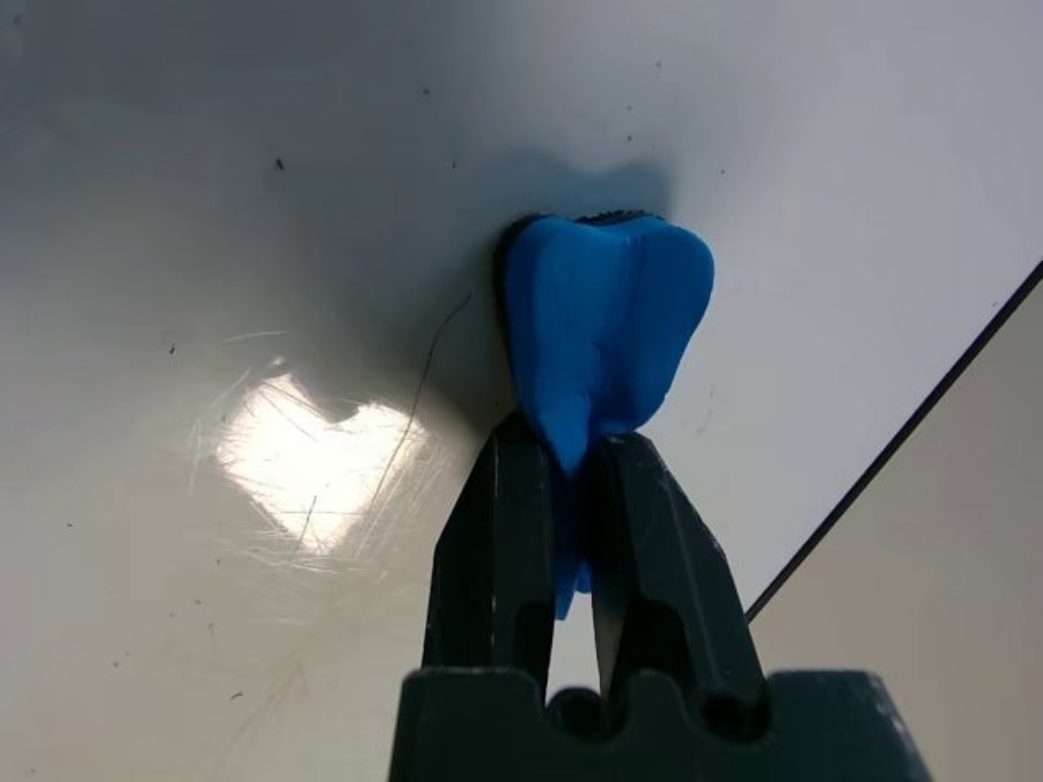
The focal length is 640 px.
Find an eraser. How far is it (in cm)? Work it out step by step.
Pixel: (603, 318)
Opposite edges: (509, 347), (688, 341)
Apparent size = √((688 - 509)² + (347 - 341)²) = 179 px
True size ≈ 3.1 cm
Distance from the camera = focal length × true size / apparent size = 640 × 3.1 / 179 = 11.1 cm
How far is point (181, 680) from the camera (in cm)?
14.1
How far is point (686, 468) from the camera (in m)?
0.17
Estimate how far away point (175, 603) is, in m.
0.13
